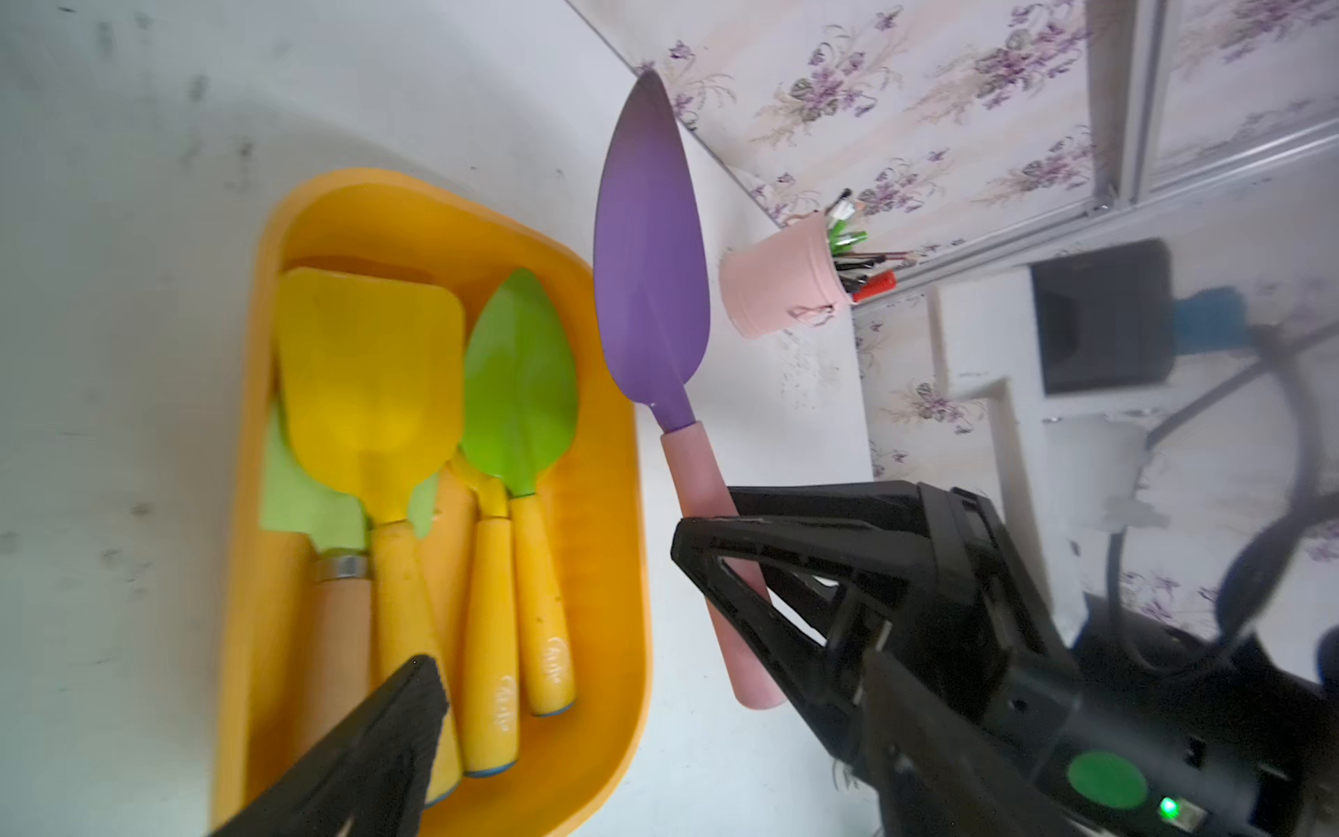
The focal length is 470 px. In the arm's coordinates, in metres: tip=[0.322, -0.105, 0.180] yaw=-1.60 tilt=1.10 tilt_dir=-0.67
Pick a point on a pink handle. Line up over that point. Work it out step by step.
Pink handle: at (699, 486)
Spot straight below the gripper: (380, 632)
Gap right in the picture ≈ 0.056 m
Gap up in the picture ≈ 0.048 m
Picture right, in the arm's axes = (cos(yaw), sin(yaw)) = (cos(-1.60), sin(-1.60)) = (-0.029, -1.000)
Picture up, in the arm's axes = (-sin(yaw), cos(yaw)) = (1.000, -0.029)
Move = gap right × picture right + gap up × picture up = 0.056 × (-0.029, -1.000) + 0.048 × (1.000, -0.029) = (0.046, -0.057) m
Target = tip + move = (0.322, -0.105) + (0.046, -0.057) = (0.368, -0.162) m
Distance to move = √(0.046² + (-0.057)²) = 0.073 m
Lined up already (within 0.02 m)? 0.073 ≥ 0.02, so no
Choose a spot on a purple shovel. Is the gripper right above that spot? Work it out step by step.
Purple shovel: at (653, 303)
Spot straight below the gripper: (380, 632)
Gap right in the picture ≈ 0.025 m
Gap up in the picture ≈ 0.103 m
Picture right, in the arm's axes = (cos(yaw), sin(yaw)) = (cos(-1.60), sin(-1.60)) = (-0.029, -1.000)
Picture up, in the arm's axes = (-sin(yaw), cos(yaw)) = (1.000, -0.029)
Move = gap right × picture right + gap up × picture up = 0.025 × (-0.029, -1.000) + 0.103 × (1.000, -0.029) = (0.102, -0.028) m
Target = tip + move = (0.322, -0.105) + (0.102, -0.028) = (0.424, -0.133) m
Distance to move = √(0.102² + (-0.028)²) = 0.106 m
Lined up (within 0.02 m)? 0.106 ≥ 0.02, so no
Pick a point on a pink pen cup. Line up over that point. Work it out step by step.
Pink pen cup: at (778, 280)
Spot straight below the gripper: (380, 632)
Gap right in the picture ≈ 0.295 m
Gap up in the picture ≈ 0.280 m
Picture right, in the arm's axes = (cos(yaw), sin(yaw)) = (cos(-1.60), sin(-1.60)) = (-0.029, -1.000)
Picture up, in the arm's axes = (-sin(yaw), cos(yaw)) = (1.000, -0.029)
Move = gap right × picture right + gap up × picture up = 0.295 × (-0.029, -1.000) + 0.280 × (1.000, -0.029) = (0.271, -0.303) m
Target = tip + move = (0.322, -0.105) + (0.271, -0.303) = (0.593, -0.408) m
Distance to move = √(0.271² + (-0.303)²) = 0.407 m
Lined up already (within 0.02 m)? 0.407 ≥ 0.02, so no
